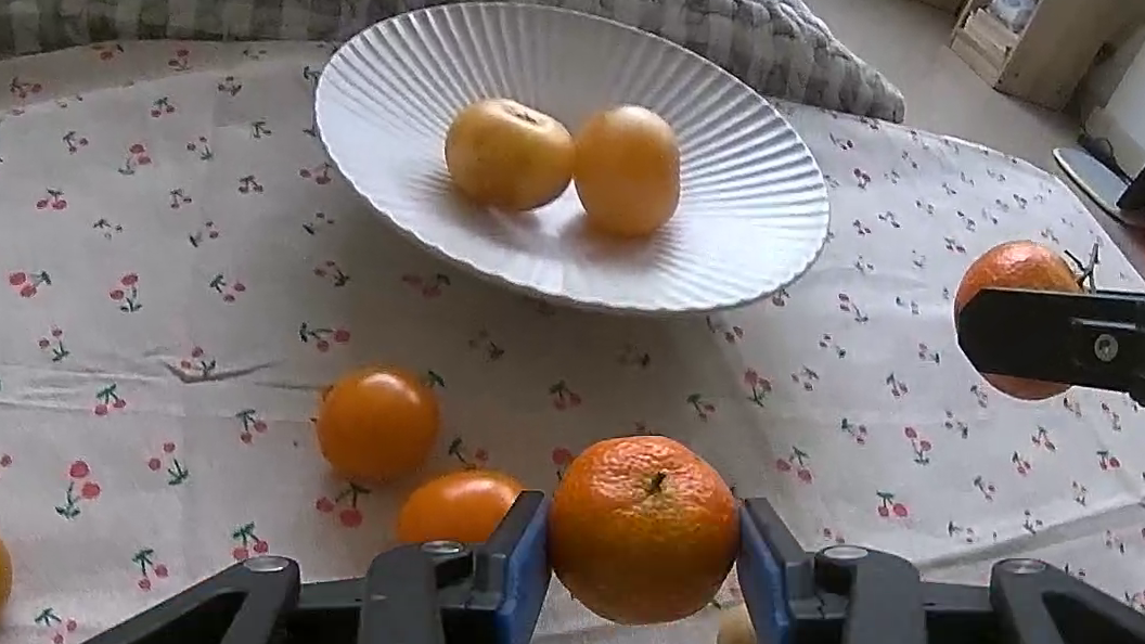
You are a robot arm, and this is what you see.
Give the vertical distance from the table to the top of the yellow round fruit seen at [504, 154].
4.9 centimeters

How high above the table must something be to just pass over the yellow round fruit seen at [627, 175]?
5.5 centimeters

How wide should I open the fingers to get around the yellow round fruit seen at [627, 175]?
4.0 centimeters

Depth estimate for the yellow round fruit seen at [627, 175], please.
30.6 centimeters

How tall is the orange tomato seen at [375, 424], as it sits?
2.6 centimeters

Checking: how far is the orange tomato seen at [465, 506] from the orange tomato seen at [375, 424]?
3.6 centimeters

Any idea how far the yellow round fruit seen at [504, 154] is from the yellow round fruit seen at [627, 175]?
4.8 centimeters

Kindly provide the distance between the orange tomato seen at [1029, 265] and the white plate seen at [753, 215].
17.1 centimeters

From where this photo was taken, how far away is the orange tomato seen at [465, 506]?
20.4 centimeters

